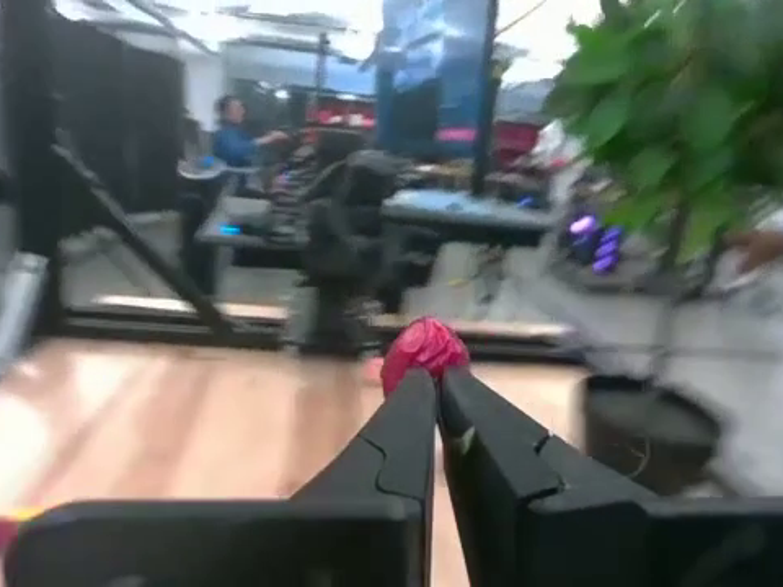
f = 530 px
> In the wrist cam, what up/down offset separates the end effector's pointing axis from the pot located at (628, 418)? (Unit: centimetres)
19.7 cm down
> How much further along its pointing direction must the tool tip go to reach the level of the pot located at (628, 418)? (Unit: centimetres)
28.4 cm
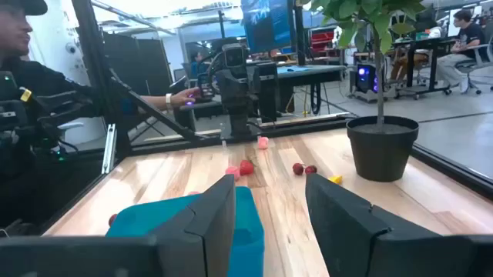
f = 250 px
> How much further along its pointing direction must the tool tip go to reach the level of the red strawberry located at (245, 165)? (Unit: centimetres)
39.8 cm
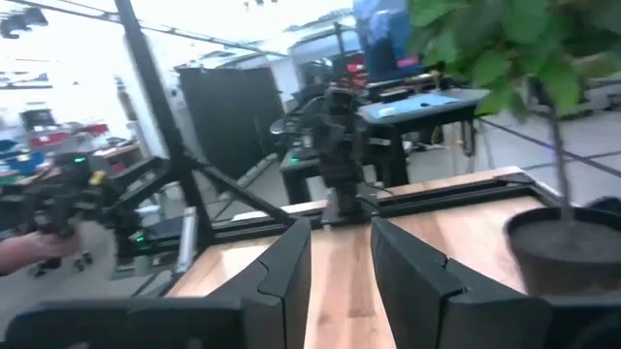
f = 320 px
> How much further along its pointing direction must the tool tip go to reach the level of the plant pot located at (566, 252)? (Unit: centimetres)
18.3 cm
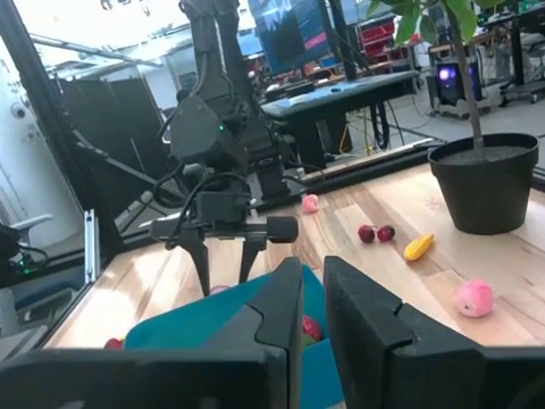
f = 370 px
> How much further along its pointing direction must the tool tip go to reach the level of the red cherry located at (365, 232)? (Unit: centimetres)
37.2 cm
